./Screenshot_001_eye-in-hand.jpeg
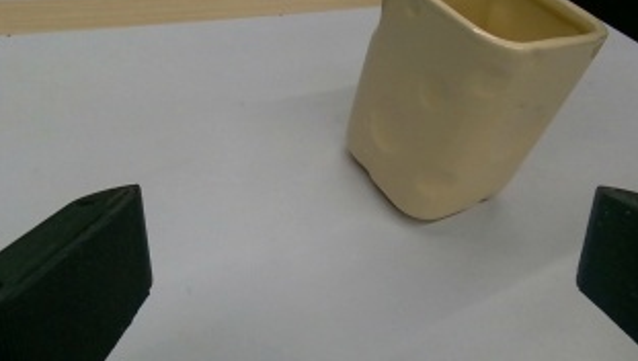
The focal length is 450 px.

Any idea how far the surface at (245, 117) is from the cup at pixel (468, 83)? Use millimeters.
About 149 millimetres
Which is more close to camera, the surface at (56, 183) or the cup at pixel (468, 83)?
The cup at pixel (468, 83)
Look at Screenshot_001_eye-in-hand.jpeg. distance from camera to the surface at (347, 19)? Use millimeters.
About 408 millimetres
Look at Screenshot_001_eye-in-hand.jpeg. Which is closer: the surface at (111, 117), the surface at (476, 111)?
The surface at (476, 111)
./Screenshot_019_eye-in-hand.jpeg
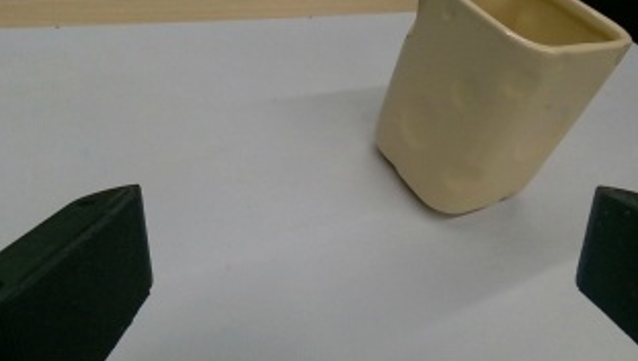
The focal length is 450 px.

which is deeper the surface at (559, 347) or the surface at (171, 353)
The surface at (559, 347)
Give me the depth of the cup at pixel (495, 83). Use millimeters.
About 195 millimetres
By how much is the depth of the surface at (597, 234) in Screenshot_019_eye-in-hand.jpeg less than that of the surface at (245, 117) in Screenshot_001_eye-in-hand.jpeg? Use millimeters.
194 millimetres
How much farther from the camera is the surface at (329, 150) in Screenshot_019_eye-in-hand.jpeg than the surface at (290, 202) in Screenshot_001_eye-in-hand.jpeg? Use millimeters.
38 millimetres
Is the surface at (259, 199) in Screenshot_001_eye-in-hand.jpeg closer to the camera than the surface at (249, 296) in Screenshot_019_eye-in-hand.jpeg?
No
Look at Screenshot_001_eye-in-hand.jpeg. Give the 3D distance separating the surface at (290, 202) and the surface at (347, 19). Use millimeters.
About 233 millimetres
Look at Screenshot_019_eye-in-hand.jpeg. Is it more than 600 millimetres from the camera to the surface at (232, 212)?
No
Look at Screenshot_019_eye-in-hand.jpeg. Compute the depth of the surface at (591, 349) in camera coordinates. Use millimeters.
About 209 millimetres
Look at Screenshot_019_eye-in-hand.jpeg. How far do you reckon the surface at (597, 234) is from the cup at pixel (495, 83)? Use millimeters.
About 120 millimetres
